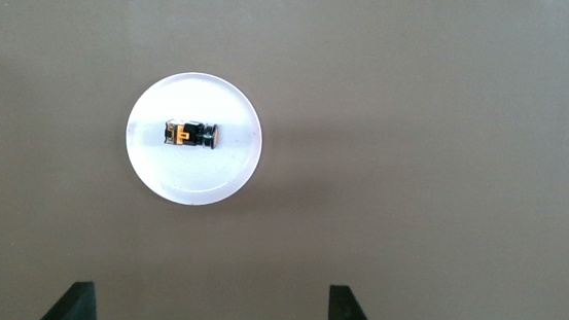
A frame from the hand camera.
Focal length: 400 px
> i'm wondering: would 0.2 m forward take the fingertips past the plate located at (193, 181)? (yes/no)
No.
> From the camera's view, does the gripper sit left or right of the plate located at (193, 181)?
right
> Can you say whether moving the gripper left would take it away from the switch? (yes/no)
No.
